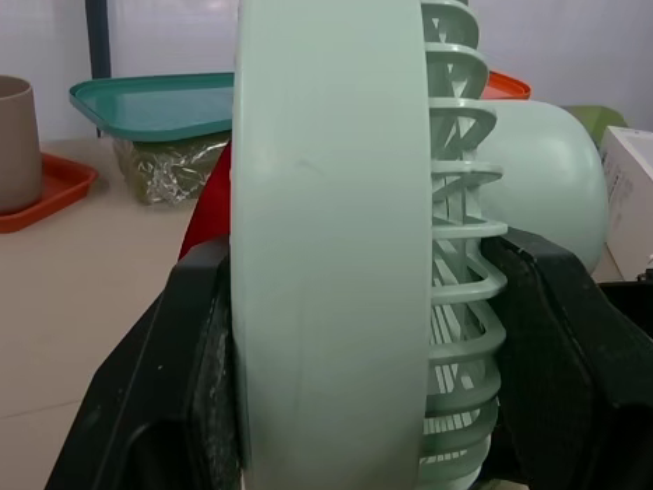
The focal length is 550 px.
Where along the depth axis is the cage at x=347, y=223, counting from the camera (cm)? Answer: 6.5 cm
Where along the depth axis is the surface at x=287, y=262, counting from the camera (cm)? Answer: 6.5 cm
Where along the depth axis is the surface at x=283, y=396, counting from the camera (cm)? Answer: 6.8 cm
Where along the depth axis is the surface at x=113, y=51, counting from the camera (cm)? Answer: 69.3 cm
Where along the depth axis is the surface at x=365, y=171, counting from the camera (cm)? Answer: 6.6 cm
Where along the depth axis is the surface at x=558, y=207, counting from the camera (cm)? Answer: 12.0 cm
